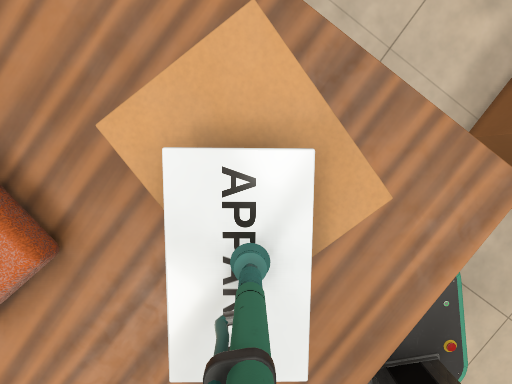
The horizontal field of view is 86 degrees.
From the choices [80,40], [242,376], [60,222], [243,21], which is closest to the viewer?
[242,376]

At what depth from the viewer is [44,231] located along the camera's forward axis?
0.378 meters

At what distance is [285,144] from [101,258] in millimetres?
318

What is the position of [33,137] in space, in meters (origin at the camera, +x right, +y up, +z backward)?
(-0.302, 0.074, -0.373)

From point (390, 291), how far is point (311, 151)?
306 millimetres

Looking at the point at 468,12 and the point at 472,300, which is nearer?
the point at 468,12

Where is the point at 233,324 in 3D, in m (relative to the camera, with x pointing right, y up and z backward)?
(-0.011, -0.064, -0.134)

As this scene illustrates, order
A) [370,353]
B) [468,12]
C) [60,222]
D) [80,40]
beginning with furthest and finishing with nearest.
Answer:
1. [468,12]
2. [370,353]
3. [60,222]
4. [80,40]

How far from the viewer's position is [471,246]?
402 mm

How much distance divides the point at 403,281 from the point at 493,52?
128.2 centimetres

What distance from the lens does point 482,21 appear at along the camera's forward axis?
3.708 ft

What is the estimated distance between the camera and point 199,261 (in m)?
0.224

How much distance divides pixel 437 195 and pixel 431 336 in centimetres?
88.6

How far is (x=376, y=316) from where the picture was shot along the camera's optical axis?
0.412 m

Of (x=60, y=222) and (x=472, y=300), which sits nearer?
(x=60, y=222)

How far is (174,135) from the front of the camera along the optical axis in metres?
0.249

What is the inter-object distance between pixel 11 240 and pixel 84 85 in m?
0.216

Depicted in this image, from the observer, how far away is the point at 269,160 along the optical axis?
0.215 meters

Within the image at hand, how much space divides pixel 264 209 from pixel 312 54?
0.841 ft

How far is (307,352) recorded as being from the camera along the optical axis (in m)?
0.235

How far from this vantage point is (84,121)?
372 mm

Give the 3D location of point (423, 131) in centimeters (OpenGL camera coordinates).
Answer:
(23.2, 8.4, -38.2)

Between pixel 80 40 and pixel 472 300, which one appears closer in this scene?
pixel 80 40
